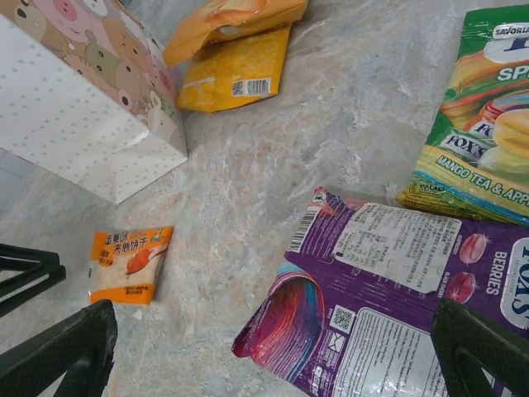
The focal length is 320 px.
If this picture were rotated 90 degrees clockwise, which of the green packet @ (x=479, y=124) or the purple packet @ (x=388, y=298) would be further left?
The purple packet.
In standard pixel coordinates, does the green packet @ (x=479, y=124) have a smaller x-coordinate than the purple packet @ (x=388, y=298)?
No.
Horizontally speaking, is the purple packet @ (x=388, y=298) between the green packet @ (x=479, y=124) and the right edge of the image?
No.
